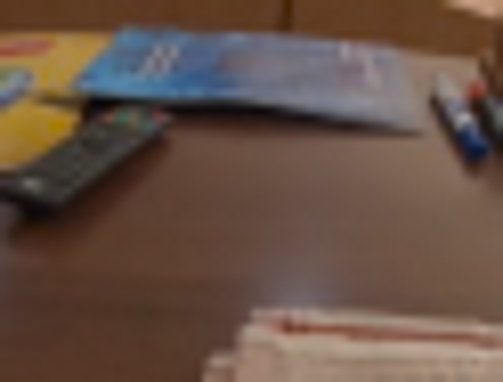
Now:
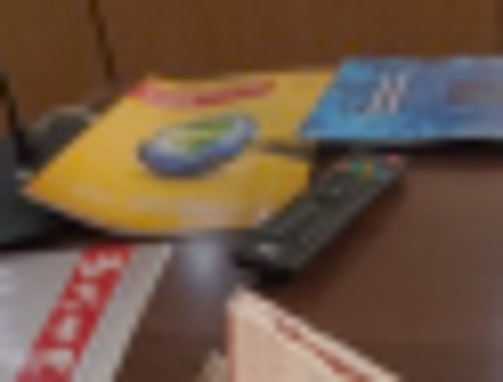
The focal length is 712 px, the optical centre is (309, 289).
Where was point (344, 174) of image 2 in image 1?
[110, 125]
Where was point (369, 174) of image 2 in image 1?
[134, 126]
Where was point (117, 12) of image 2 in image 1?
out of view
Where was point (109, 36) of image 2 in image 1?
out of view
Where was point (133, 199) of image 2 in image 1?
out of view
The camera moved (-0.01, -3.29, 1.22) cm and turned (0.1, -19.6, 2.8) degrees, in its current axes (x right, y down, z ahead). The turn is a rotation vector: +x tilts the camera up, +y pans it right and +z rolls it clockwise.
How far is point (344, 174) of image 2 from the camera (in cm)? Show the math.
Same point in image 1: (110, 125)
Lens distortion: too large to triangulate
Depth ≈ 48.2 cm
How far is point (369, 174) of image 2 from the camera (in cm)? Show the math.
Same point in image 1: (134, 126)
Lens distortion: too large to triangulate
Depth ≈ 47.7 cm
